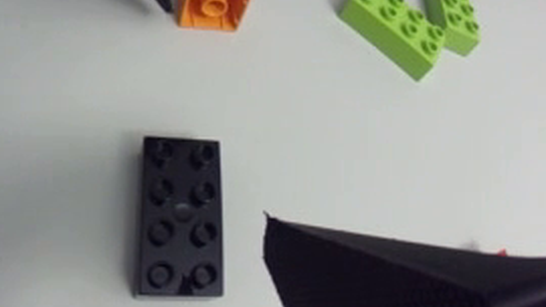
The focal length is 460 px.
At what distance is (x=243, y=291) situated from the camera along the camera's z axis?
0.186 meters

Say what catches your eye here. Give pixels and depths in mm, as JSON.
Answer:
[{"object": "black brick", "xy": [176, 215], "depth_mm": 169}]

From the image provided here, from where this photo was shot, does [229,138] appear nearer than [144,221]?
No

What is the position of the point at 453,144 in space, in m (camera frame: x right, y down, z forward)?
(0.111, -0.003, 0.264)

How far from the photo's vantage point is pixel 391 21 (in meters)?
0.258

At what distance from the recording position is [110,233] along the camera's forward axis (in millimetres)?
175

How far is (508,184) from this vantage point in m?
0.271

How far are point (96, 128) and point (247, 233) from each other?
0.264ft

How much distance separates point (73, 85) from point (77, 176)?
0.147 ft

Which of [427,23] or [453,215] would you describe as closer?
[453,215]

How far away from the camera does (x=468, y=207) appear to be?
0.820ft

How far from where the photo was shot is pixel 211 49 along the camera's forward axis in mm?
228

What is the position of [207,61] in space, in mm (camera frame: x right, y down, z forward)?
(-32, -46, 224)

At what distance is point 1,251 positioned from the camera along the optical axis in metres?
0.155

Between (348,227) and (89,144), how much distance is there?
0.125 m

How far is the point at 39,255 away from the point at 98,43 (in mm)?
107

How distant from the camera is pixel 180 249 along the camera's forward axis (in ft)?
0.542

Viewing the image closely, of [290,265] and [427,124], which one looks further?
[427,124]
